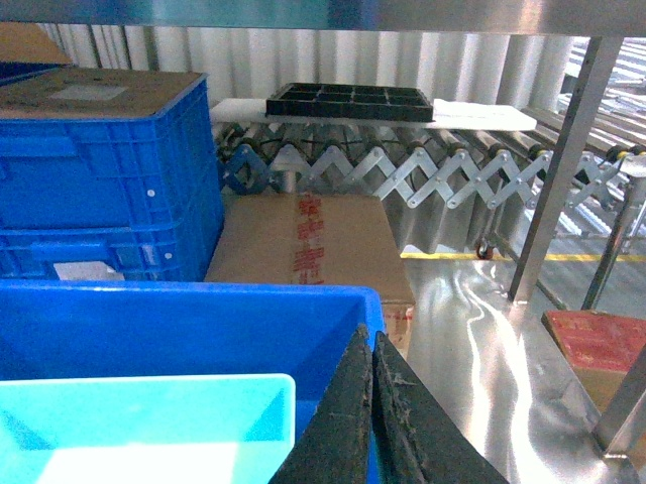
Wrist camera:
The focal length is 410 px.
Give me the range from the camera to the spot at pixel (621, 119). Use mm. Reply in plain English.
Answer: Maybe 1279 millimeters.
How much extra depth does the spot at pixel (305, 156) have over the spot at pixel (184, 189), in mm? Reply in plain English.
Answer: Depth difference is 399 millimeters.
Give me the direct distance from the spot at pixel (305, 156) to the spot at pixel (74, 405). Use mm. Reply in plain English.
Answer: 784 millimeters or so.
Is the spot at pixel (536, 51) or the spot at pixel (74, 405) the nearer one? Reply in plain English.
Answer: The spot at pixel (74, 405) is closer.
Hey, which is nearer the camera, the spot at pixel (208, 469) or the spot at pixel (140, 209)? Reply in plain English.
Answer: That's the spot at pixel (208, 469).
